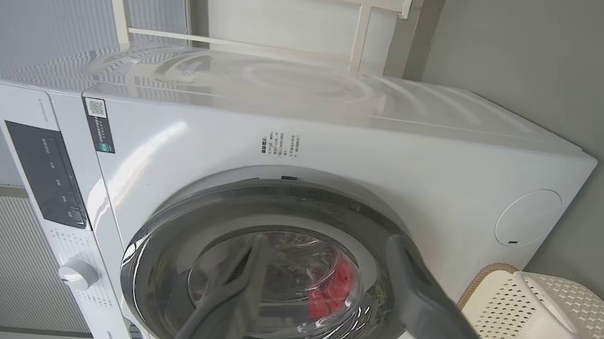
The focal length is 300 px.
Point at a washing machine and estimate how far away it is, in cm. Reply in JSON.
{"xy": [190, 149], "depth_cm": 35.0}
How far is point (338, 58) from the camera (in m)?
1.05
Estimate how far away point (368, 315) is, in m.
0.51
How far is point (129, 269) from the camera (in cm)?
38.8
